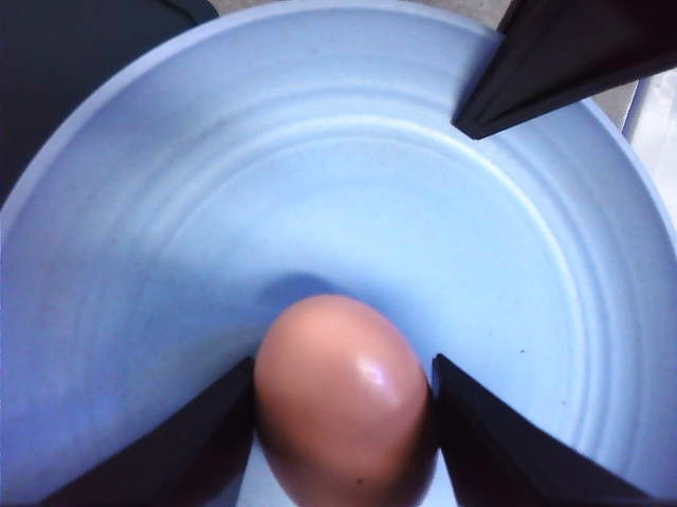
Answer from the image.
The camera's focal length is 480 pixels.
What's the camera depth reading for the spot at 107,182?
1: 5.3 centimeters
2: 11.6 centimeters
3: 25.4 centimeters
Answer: 2: 11.6 centimeters
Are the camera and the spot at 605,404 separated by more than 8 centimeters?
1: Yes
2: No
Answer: 1: Yes
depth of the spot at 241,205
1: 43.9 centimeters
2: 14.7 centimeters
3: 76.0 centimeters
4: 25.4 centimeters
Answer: 2: 14.7 centimeters
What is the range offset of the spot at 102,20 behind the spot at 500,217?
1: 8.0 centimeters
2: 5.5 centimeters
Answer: 1: 8.0 centimeters
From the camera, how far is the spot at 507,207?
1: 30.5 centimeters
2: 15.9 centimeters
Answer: 2: 15.9 centimeters
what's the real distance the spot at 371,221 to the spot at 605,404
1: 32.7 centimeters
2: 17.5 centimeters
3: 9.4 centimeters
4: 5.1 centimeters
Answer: 3: 9.4 centimeters
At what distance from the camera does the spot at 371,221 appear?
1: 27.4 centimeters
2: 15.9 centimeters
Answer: 2: 15.9 centimeters
